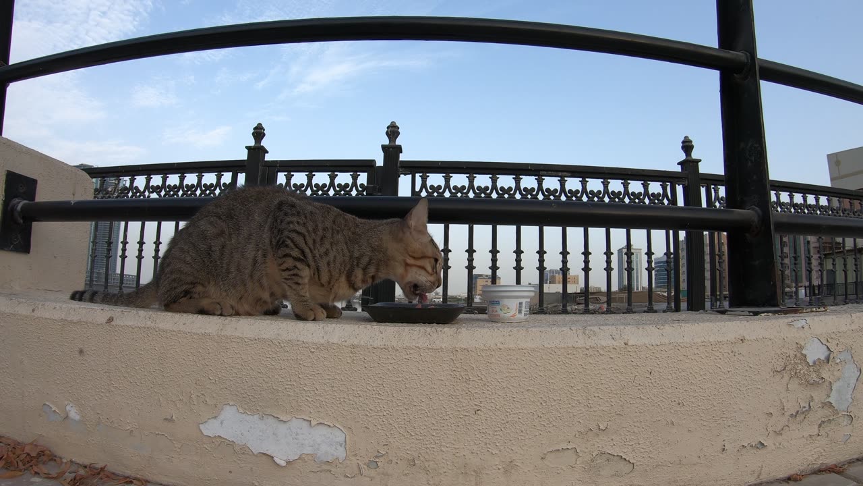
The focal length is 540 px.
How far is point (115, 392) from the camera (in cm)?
91.0
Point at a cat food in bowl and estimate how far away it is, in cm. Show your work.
Location: (415, 312)
Opposite edges: (365, 310), (461, 313)
Size in the image = √((461 − 365)² + (313 − 310)²) = 96 px
Physical size ≈ 16.0 cm
Distance from the camera = focal length × physical size ÷ size in the image = 540 × 16.0 ÷ 96 = 90.0 cm
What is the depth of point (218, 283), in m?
1.10
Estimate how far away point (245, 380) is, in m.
0.84
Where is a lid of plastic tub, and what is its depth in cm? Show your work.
Location: (508, 288)
Opposite edges: (483, 288), (536, 289)
Size in the image = √((536 − 483)² + (289 − 288)²) = 53 px
Physical size ≈ 9.7 cm
Distance from the camera = focal length × physical size ÷ size in the image = 540 × 9.7 ÷ 53 = 98.8 cm
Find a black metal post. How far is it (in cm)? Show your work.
Location: (388, 188)
Opposite edges: (382, 301), (393, 123)
Size in the image = √((393 − 382)² + (301 − 123)²) = 178 px
Physical size ≈ 95.7 cm
Distance from the camera = focal length × physical size ÷ size in the image = 540 × 95.7 ÷ 178 = 290.3 cm
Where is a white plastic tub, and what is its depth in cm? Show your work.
Location: (508, 302)
Opposite edges: (486, 302), (530, 303)
Size in the image = √((530 − 486)² + (303 − 302)²) = 44 px
Physical size ≈ 8.0 cm
Distance from the camera = focal length × physical size ÷ size in the image = 540 × 8.0 ÷ 44 = 98.2 cm
